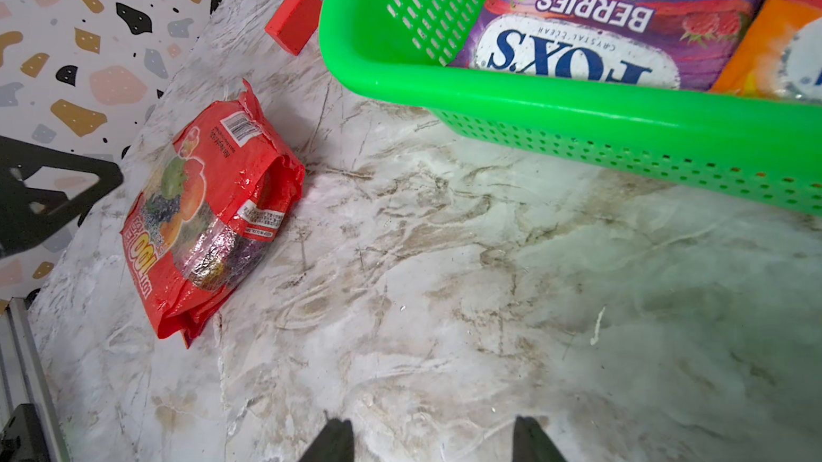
If the robot shifts sideways to the camera's right, does it go away from or toward the red candy bag at <218, 195>?
Answer:
Away from.
If this picture were projected onto a screen, which side would the red candy bag at <218, 195> be on for the audience in front: right or left?
Answer:
Left.
